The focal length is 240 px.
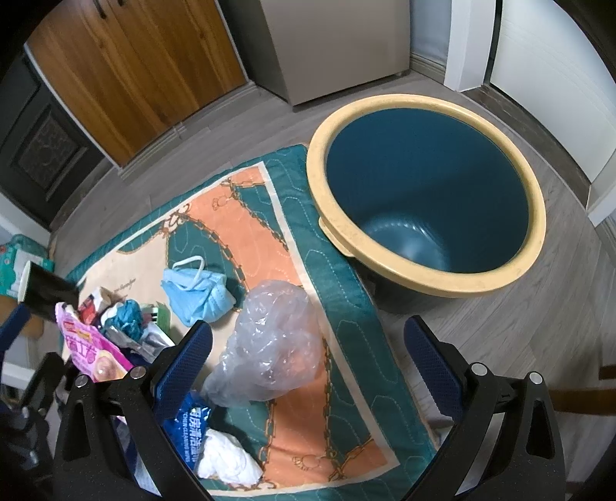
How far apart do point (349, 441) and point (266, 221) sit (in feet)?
0.67

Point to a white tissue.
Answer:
(226, 458)

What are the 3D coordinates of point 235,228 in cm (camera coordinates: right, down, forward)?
(-7.3, -2.6, 23.2)

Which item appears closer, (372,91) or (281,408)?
(281,408)

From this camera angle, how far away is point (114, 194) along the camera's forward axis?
745mm

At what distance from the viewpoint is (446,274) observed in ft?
0.48

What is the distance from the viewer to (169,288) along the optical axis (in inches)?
7.69

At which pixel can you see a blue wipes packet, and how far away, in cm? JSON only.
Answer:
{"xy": [188, 419], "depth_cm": 13.0}

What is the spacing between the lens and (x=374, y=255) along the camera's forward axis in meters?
0.16

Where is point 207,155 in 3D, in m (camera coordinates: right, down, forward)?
(-0.329, -0.322, 0.675)

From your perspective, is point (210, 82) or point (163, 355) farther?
point (210, 82)

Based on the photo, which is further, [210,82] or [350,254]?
[210,82]

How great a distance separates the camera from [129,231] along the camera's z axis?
0.27 m

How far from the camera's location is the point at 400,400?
0.14 metres

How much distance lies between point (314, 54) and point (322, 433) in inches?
32.38

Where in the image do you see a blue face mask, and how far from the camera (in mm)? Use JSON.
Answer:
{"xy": [196, 293], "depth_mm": 182}

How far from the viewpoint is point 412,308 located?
0.39 meters

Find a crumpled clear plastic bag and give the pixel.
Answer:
(268, 347)

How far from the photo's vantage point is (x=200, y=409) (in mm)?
136

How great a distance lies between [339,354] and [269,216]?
142 mm

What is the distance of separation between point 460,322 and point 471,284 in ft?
0.97
